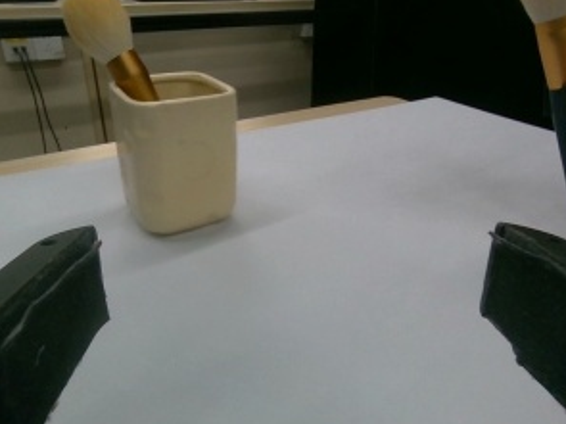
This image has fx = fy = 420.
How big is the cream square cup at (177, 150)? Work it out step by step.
Physical size ≈ 13.2 cm
Endpoints: (170, 73), (186, 229)
Size in pixels = √((186 - 170)² + (229 - 73)²) = 157 px
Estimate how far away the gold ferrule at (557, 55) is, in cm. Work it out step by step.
Physical size ≈ 4.5 cm
Endpoints: (556, 20), (558, 89)
Size in pixels = √((558 - 556)² + (89 - 20)²) = 69 px
Distance from the camera = focal length · physical size / size in pixels = 420 · 4.5 / 69 = 27.4 cm
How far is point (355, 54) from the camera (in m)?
1.493
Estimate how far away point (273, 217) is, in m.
0.365
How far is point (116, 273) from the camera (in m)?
0.296
